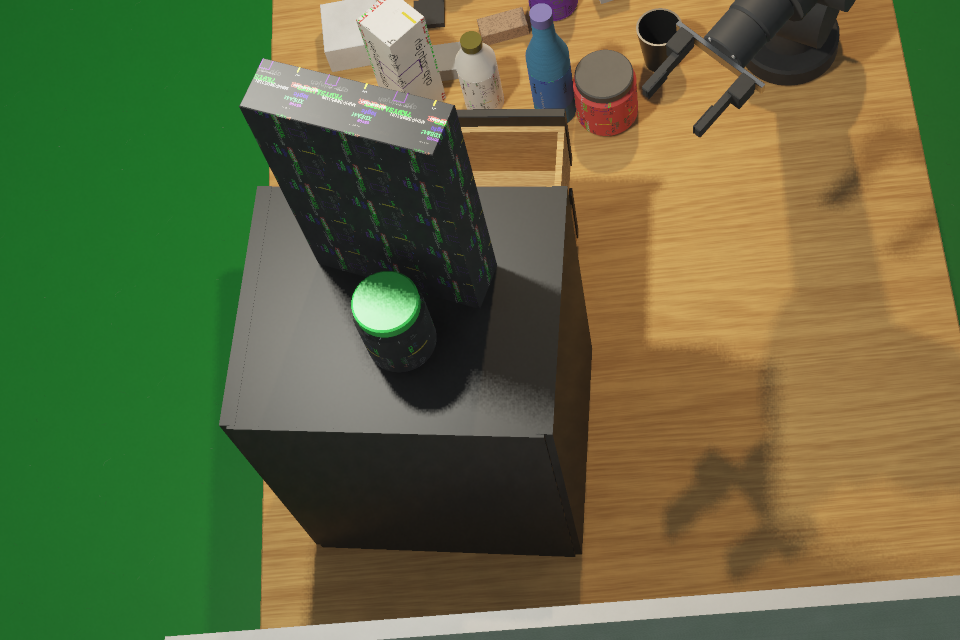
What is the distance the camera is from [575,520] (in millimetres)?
1730

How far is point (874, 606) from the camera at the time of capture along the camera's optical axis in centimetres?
145.8

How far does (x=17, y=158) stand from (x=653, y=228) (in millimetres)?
1533

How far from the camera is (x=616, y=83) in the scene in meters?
2.010

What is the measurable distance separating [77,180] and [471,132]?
1.366 m

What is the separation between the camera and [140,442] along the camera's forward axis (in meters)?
2.669

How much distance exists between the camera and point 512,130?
1817 mm

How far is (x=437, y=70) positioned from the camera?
2088mm

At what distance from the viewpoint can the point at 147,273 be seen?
2.819 meters

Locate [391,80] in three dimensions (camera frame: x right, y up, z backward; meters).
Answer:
(-0.125, 0.338, -2.064)

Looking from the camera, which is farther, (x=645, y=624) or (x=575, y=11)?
(x=575, y=11)

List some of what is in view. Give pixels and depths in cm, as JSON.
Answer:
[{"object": "bottle", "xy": [478, 73], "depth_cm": 203.3}]

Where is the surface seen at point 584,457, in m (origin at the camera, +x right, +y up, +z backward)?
(0.132, -0.174, -1.850)

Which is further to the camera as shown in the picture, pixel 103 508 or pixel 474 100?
pixel 103 508

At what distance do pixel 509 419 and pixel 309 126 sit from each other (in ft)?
1.220

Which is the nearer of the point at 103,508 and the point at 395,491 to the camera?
the point at 395,491

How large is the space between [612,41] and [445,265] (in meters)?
0.829

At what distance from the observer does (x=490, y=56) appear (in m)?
2.034
